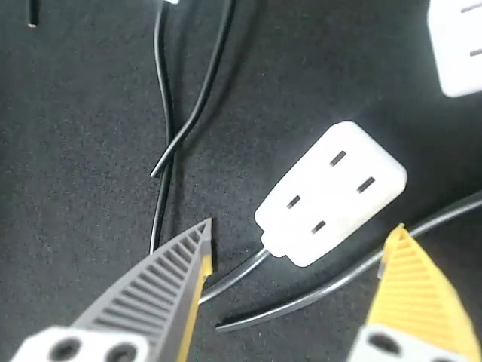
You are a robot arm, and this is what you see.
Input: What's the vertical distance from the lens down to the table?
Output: It's 12.8 cm up.
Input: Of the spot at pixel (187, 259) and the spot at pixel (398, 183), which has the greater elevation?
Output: It's the spot at pixel (187, 259).
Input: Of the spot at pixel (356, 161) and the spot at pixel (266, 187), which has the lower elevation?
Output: It's the spot at pixel (266, 187).
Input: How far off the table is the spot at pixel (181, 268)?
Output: Its height is 4.5 cm.
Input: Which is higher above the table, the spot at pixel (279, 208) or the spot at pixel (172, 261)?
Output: It's the spot at pixel (172, 261).
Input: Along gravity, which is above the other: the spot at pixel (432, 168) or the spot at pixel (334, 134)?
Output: It's the spot at pixel (334, 134).
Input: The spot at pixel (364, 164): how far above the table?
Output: Its height is 2.0 cm.
